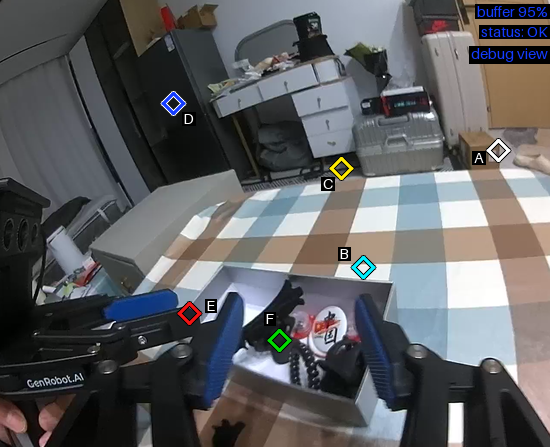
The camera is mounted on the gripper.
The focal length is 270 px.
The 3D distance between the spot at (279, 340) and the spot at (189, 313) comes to 10.0 cm.
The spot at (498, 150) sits 90.6 cm from the camera.
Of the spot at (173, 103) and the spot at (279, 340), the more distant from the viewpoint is the spot at (173, 103).
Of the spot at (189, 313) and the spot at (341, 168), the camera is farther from the spot at (341, 168).
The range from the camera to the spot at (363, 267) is 28.7 cm.
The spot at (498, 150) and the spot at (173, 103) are 222.2 cm apart.
